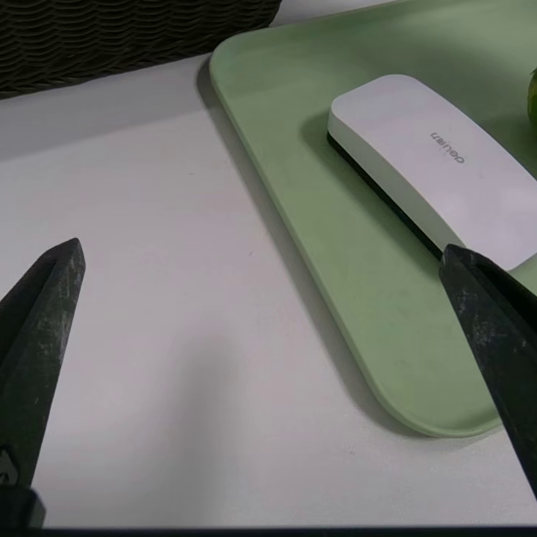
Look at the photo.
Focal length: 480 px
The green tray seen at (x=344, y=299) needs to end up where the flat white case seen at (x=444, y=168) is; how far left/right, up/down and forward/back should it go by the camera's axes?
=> Right by 0.050 m, up by 0.064 m, forward by 0.000 m
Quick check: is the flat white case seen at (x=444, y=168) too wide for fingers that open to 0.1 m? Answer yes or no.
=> No
